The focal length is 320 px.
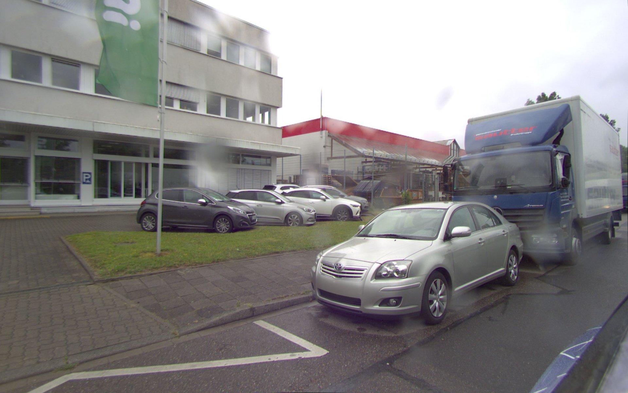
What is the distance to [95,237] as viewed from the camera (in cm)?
868

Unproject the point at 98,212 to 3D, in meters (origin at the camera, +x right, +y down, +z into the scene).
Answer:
(-10.57, 0.96, 16.28)

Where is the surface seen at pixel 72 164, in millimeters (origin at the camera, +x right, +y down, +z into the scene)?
(-11640, -1337, 15940)

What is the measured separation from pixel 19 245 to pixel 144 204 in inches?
129

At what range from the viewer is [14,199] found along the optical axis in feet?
49.4

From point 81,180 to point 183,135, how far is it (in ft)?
17.5

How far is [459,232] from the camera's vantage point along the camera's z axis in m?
4.37

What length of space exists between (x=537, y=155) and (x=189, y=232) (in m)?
10.2

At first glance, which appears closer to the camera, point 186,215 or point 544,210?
point 544,210

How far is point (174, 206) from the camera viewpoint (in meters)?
10.5

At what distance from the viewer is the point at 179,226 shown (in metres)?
10.5

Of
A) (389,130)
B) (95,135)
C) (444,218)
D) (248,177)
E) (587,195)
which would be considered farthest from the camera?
(389,130)

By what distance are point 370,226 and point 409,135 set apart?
44.0 metres

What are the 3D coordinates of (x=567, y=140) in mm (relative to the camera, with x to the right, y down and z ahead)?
(6061, -1167, 7628)

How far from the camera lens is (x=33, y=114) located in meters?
13.4

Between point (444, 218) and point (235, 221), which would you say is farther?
point (235, 221)

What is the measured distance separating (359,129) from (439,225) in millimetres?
35397

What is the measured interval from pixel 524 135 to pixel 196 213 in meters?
9.13

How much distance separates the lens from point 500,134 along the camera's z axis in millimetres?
7723

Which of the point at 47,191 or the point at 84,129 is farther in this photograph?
the point at 47,191

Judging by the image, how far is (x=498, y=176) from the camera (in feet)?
27.9

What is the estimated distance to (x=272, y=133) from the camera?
23804 mm

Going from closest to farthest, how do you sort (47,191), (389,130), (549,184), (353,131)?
(549,184)
(47,191)
(353,131)
(389,130)
